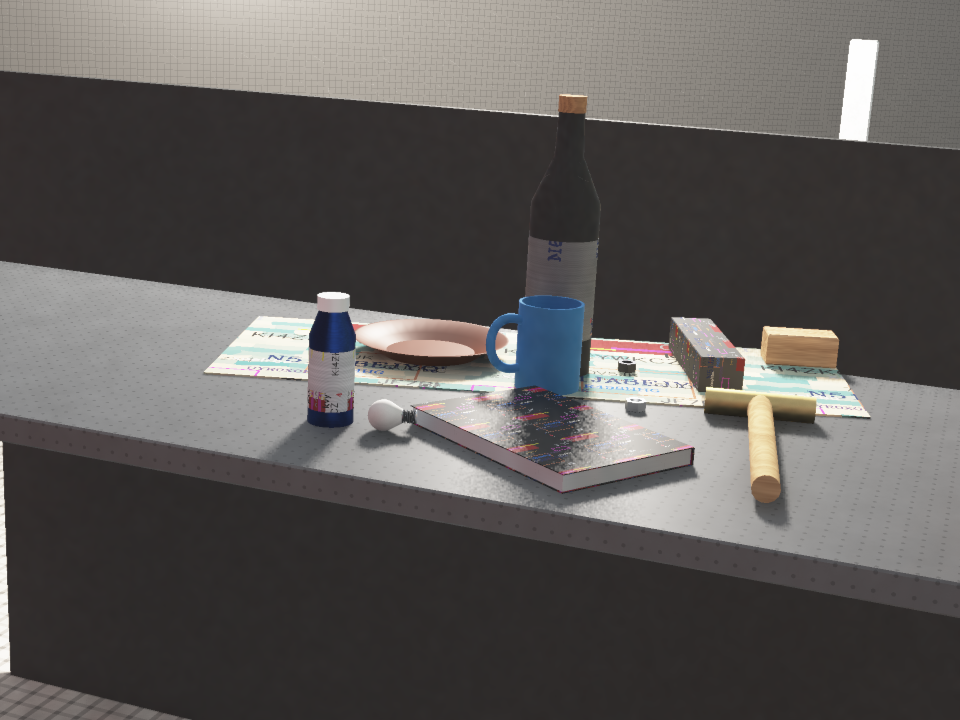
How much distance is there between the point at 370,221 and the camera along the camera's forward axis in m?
2.186

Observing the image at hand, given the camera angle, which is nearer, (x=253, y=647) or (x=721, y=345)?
(x=721, y=345)

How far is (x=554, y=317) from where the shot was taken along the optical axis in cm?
145.9

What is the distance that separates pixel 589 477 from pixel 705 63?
12.121 feet

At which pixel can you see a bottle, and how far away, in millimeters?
(331, 363), 1326 millimeters

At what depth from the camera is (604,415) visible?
1367 mm

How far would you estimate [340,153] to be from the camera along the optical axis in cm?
217.9

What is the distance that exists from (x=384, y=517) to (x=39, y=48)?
2.191 m

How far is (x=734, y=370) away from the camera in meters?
1.519

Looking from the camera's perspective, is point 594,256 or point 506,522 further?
point 594,256

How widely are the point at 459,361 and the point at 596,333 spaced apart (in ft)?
1.850

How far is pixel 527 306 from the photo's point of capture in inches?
57.81

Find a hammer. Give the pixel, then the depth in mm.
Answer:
[761, 429], 1320 mm

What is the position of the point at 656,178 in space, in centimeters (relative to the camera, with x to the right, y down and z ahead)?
(25.1, -25.8, 201.6)

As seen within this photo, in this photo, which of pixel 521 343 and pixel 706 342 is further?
pixel 706 342

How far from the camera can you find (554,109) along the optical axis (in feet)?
14.819

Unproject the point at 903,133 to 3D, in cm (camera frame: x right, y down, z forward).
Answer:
(151.3, -80.9, 507.4)

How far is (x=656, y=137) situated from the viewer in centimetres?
200.3

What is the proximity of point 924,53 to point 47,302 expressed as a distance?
3.998 metres
